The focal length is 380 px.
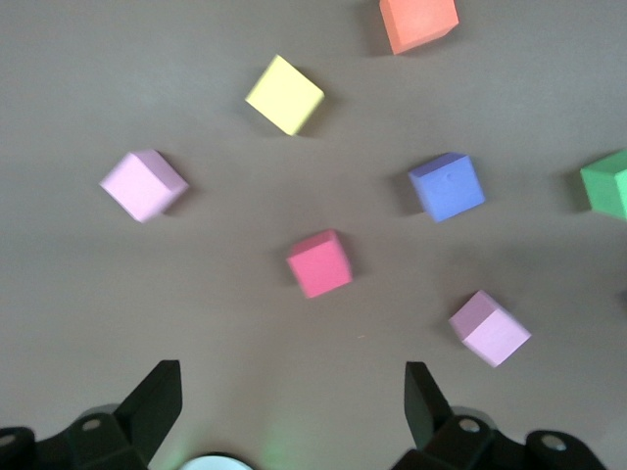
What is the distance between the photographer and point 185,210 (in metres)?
0.524

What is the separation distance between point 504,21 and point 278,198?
34.5 centimetres

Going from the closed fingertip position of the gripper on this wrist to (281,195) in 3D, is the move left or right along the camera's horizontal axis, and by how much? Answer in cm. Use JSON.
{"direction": "left", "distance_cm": 3.7}

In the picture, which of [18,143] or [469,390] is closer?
[18,143]

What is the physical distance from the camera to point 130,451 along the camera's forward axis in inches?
3.39

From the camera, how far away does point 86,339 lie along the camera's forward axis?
592 mm

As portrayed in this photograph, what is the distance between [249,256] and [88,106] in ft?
0.938

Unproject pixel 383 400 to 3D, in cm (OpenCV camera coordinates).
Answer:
(10.6, 25.7, 60.0)

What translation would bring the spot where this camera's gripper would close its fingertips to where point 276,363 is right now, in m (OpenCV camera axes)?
(-0.052, 0.131, 0.425)

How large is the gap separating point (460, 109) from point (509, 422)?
49.1cm

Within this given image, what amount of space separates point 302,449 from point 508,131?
1.908ft

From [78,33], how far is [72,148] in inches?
5.60

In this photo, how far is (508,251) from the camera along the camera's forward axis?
0.521m

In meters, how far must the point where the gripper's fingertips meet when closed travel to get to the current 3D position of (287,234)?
0.371

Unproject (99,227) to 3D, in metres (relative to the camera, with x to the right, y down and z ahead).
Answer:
(-0.309, -0.017, 0.537)

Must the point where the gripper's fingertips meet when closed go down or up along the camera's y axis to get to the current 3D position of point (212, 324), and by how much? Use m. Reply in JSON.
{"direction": "down", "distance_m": 0.067}

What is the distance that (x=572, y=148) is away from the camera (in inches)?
18.83

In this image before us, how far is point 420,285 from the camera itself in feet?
1.776

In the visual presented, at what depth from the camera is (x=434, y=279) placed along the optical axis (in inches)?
21.18

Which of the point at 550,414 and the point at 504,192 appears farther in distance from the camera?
the point at 550,414

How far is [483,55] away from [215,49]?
1.068ft

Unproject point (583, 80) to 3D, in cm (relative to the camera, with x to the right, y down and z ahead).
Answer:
(32.3, -19.2, 45.5)

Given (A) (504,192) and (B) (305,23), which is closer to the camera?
(B) (305,23)

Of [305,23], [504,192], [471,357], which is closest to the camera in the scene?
[305,23]

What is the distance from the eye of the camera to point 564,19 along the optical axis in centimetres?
43.8

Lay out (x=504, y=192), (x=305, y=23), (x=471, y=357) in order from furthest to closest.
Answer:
1. (x=471, y=357)
2. (x=504, y=192)
3. (x=305, y=23)

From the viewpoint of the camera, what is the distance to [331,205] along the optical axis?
513mm
